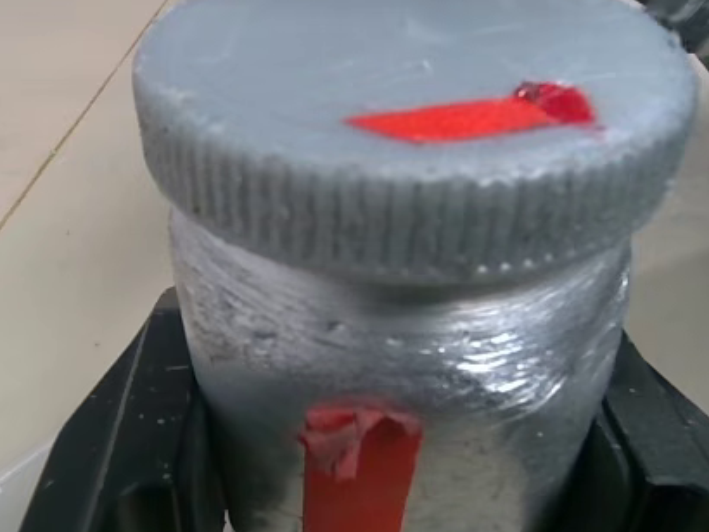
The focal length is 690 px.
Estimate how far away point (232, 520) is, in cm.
7.8
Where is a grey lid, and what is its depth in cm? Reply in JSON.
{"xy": [253, 75], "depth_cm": 5.7}
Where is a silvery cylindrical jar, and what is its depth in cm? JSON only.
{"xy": [457, 315], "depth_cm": 5.3}
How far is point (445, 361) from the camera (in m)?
0.05
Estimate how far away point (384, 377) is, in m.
0.06
